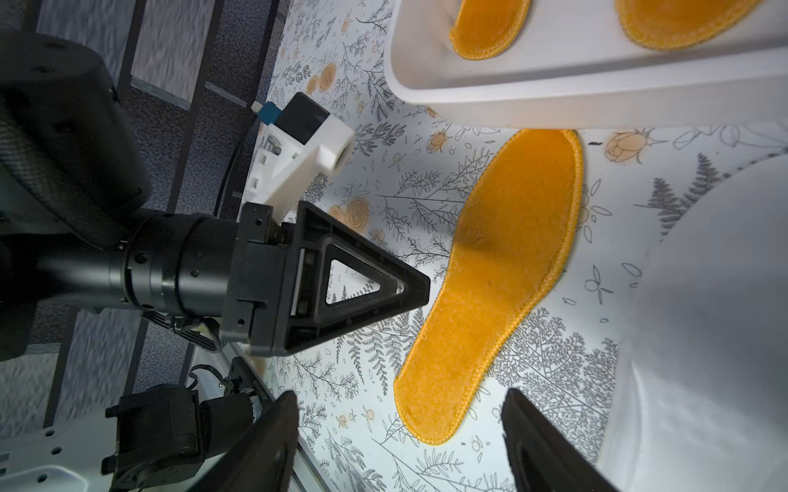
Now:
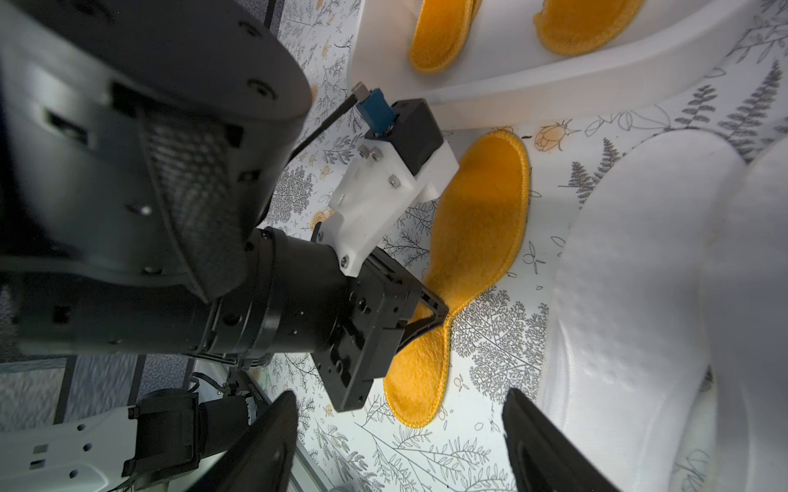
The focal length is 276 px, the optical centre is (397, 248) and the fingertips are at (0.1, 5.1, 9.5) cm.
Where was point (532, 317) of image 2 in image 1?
[593, 353]
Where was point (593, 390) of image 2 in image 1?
[671, 447]
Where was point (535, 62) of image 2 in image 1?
[613, 54]
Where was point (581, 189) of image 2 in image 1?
[665, 212]
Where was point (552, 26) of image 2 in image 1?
[640, 13]
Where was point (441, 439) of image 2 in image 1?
[475, 472]
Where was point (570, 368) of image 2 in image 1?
[643, 419]
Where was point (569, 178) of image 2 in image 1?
[649, 197]
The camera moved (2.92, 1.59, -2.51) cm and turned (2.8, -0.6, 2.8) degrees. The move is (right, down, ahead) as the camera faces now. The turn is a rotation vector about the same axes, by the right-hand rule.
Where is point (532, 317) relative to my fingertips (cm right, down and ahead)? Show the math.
Match in image 1: (593, 353)
Lens distortion: small
Without the rotation = (593, 353) rotated by (-2.8, 0.6, -2.8) degrees = (607, 359)
Disparity in x = 607 - 532 = 75 px
Pixels from centre = 607 - 397 = 210 px
Depth = (focal length * move right - pixels from centre * move ahead) / disparity = (276 * 2.92 - 210 * (-2.51)) / 75 = (805.92 - (-527.1)) / 75 = 1333.02 / 75 = 17.8 cm
Right of the camera: about 8.6 cm
Down from the camera: about 4.2 cm
From the fingertips = (right, down, depth) - fingertips = (8.6, 4.2, 17.8) - (0.1, 5.1, 9.5) = (8.5, -0.9, 8.3) cm
Is that point where the fingertips would close? no
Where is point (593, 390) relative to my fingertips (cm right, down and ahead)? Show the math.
Match in image 1: (671, 447)
Lens distortion: small
Without the rotation = (671, 447) rotated by (-2.8, 0.6, -2.8) degrees = (697, 456)
Disparity in x = 697 - 593 = 104 px
Pixels from centre = 697 - 397 = 300 px
Depth = (focal length * move right - pixels from centre * move ahead) / disparity = (276 * 2.92 - 300 * (-2.51)) / 104 = (805.92 - (-753)) / 104 = 1558.92 / 104 = 15.0 cm
Right of the camera: about 10.7 cm
Down from the camera: about 7.2 cm
From the fingertips = (right, down, depth) - fingertips = (10.7, 7.2, 15.0) - (0.1, 5.1, 9.5) = (10.6, 2.1, 5.5) cm
Is that point where the fingertips would close? no
